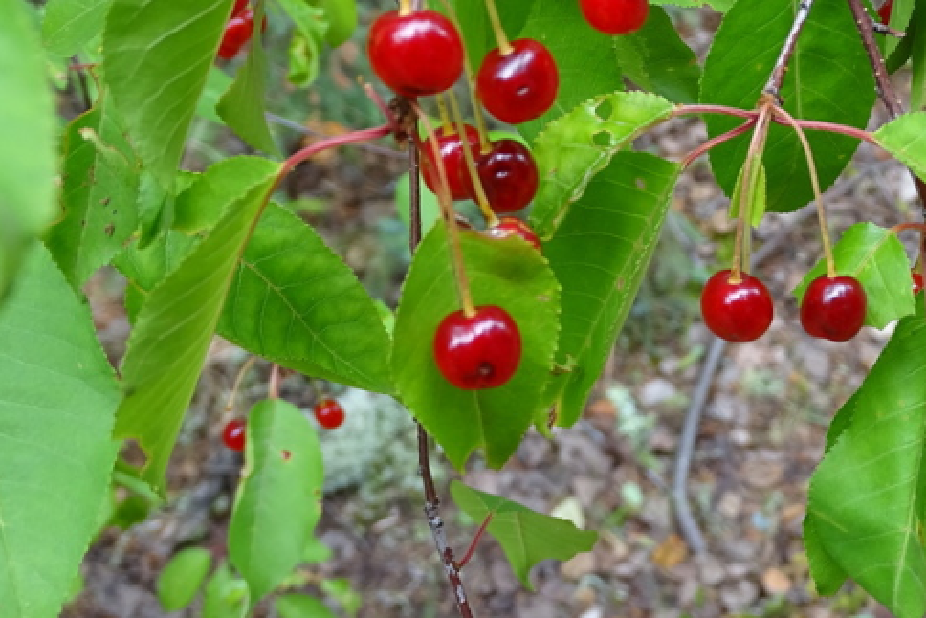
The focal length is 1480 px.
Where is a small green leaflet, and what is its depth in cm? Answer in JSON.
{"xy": [276, 496], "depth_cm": 33.2}
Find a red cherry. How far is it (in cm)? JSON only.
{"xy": [416, 52], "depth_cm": 13.6}
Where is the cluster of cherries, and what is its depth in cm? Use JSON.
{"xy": [483, 157], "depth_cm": 16.4}
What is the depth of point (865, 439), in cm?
20.2
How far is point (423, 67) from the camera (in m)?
0.136
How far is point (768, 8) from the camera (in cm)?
21.4
